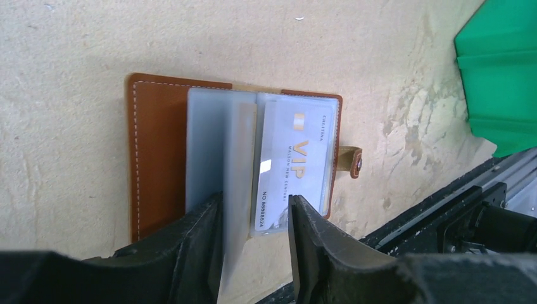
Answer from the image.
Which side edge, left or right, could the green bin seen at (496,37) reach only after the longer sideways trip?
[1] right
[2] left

[2]

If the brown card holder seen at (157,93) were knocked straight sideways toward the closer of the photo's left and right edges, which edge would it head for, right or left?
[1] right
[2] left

[2]

